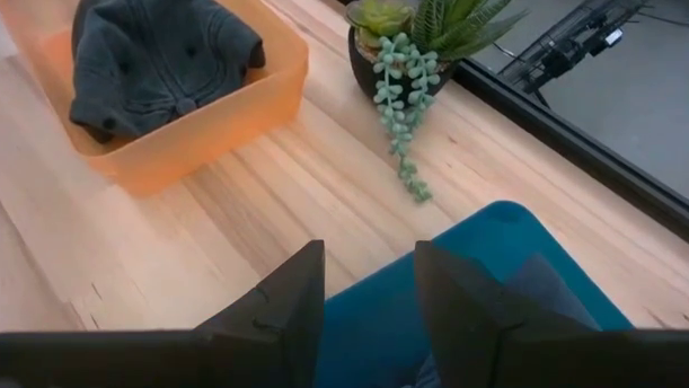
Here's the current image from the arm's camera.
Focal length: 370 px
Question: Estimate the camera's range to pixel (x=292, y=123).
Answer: about 34.2 centimetres

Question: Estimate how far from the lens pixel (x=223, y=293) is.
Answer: about 26.1 centimetres

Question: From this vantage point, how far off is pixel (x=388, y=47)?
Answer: about 29.2 centimetres

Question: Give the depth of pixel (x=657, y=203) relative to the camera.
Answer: about 31.3 centimetres

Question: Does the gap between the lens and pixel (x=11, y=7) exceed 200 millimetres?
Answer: yes

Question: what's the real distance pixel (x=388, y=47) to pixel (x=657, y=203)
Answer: about 26.5 centimetres

